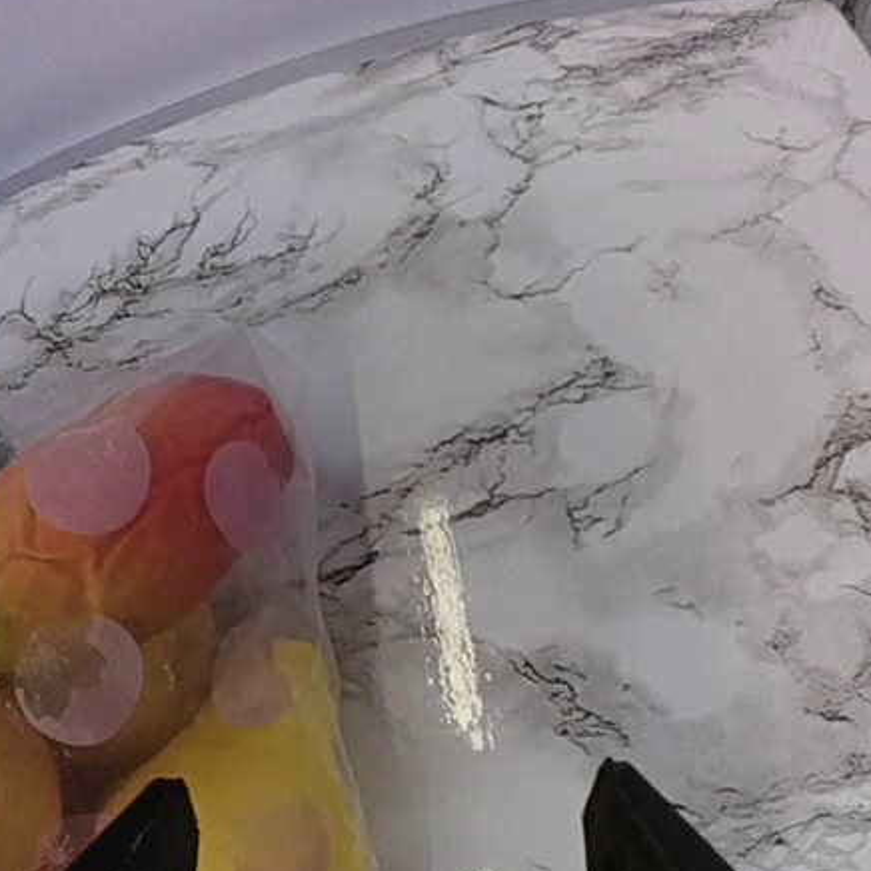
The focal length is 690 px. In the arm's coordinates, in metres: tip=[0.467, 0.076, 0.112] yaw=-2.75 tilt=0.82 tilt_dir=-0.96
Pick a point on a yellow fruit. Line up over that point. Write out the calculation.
Yellow fruit: pixel (282, 866)
Where the gripper would land: (466, 747)
Offset right in the picture ≈ -0.033 m
Offset up in the picture ≈ -0.022 m
Picture right, in the arm's axes = (cos(yaw), sin(yaw)) = (cos(-2.75), sin(-2.75)) = (-0.924, -0.382)
Picture up, in the arm's axes = (-sin(yaw), cos(yaw)) = (0.382, -0.924)
Move = offset right × picture right + offset up × picture up = -0.033 × (-0.924, -0.382) + (-0.022) × (0.382, -0.924) = (0.022, 0.033) m
Target = tip + move = (0.467, 0.076) + (0.022, 0.033) = (0.489, 0.109) m
Length of the move = √(0.022² + 0.033²) = 0.040 m
Lined up before the move (within 0.02 m)? 0.040 ≥ 0.02, so no
